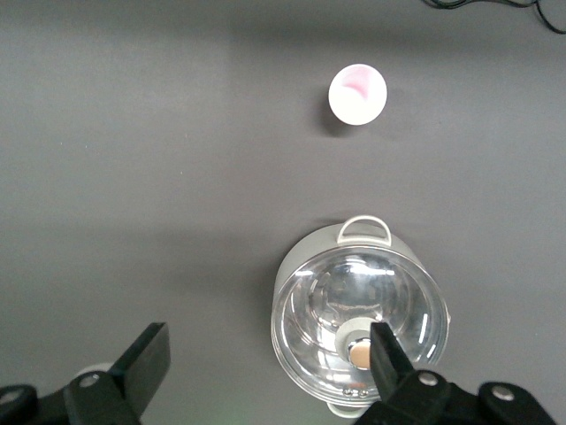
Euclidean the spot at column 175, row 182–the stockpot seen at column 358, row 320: 36 cm
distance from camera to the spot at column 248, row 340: 62 cm
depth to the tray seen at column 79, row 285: tray not visible
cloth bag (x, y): no cloth bag in this image
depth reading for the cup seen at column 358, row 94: 52 cm
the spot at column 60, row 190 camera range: 58 cm
